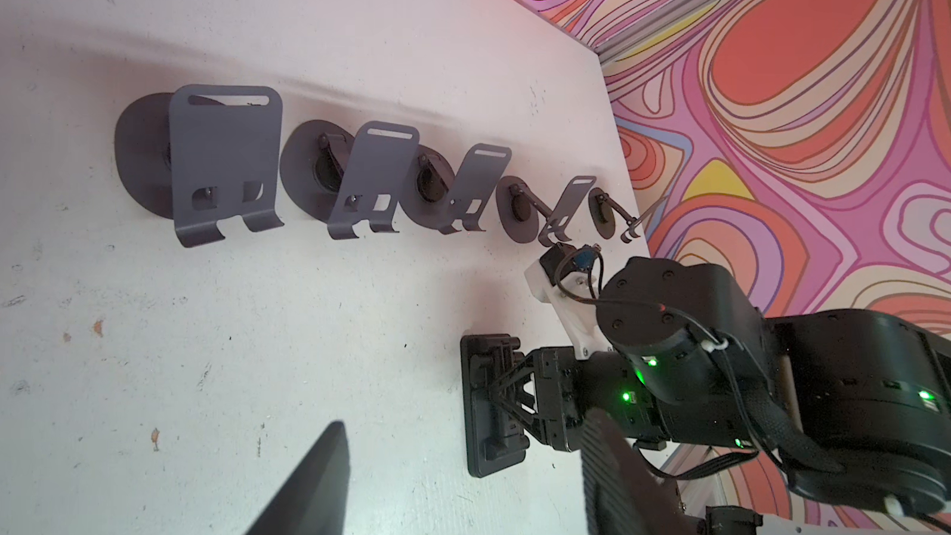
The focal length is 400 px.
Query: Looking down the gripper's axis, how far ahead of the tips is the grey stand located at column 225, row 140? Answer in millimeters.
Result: Looks like 156 mm.
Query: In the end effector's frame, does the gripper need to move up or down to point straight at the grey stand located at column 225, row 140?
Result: It's up in the gripper's frame.
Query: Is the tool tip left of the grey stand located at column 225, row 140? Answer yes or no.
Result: No
